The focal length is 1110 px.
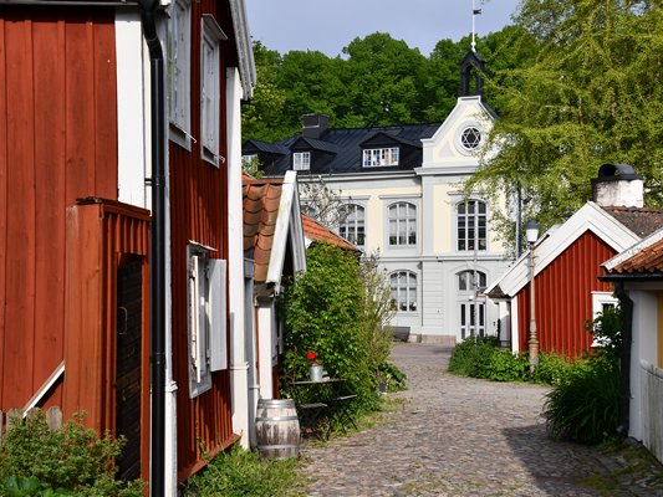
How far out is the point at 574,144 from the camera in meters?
29.7

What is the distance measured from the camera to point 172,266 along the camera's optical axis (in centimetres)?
953

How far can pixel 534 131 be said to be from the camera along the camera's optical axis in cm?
2957

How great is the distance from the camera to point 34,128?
8350 millimetres

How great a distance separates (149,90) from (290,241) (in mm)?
7404

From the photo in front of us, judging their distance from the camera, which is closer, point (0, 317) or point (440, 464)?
point (0, 317)

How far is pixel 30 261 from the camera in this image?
318 inches

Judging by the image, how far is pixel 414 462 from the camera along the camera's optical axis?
13.8 metres

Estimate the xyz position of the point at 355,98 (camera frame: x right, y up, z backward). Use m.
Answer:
(1.52, 9.62, -71.13)

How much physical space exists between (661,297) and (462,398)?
962 centimetres

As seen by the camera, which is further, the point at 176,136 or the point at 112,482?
the point at 176,136

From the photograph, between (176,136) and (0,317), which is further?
(176,136)

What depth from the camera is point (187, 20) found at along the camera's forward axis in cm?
1033

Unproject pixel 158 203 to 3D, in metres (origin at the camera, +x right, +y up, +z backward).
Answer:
(-1.25, 0.33, -8.03)

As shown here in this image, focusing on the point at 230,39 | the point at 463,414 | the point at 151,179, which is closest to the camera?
the point at 151,179

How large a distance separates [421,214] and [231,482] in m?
44.2

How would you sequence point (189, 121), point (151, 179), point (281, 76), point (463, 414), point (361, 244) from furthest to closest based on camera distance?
point (281, 76)
point (361, 244)
point (463, 414)
point (189, 121)
point (151, 179)

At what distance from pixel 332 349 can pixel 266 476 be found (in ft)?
16.2

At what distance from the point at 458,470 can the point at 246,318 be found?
3.12 m

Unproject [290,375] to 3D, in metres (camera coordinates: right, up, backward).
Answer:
(-0.60, -1.87, -16.30)

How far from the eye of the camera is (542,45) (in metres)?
32.6

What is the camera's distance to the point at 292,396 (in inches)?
640

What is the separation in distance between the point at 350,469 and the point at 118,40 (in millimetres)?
6644
